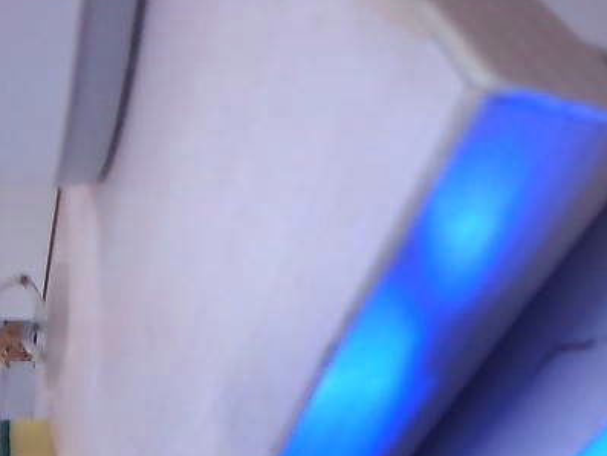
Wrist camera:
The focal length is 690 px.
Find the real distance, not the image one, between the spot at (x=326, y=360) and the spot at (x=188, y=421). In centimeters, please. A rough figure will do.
It's about 7 cm.

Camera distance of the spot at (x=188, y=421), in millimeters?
149 mm from the camera.

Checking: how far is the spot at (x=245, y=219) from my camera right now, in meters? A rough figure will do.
Around 0.13 m.

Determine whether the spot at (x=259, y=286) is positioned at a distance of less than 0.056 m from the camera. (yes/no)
no

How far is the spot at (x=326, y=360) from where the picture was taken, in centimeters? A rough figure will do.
Estimated at 9 cm.

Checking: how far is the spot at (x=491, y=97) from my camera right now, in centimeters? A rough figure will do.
The camera is 7 cm from the spot at (x=491, y=97).

